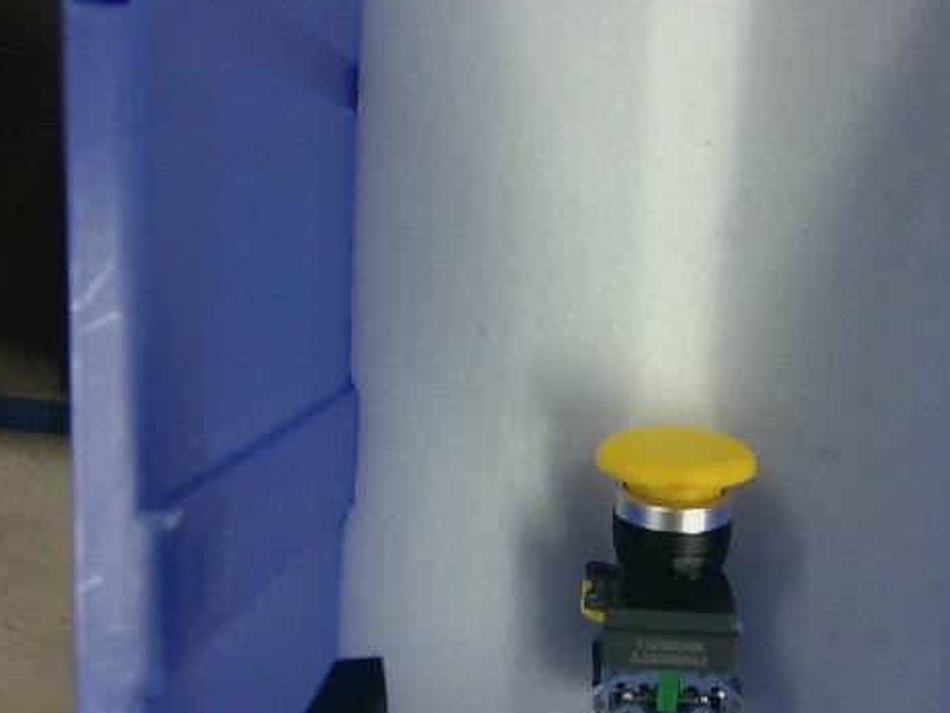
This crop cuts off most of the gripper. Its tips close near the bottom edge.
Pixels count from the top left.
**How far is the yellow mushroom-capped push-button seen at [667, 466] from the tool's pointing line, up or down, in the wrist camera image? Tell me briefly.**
Target offset 2.1 cm up.

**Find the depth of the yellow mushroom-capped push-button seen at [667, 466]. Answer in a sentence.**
I'd estimate 22.5 cm.

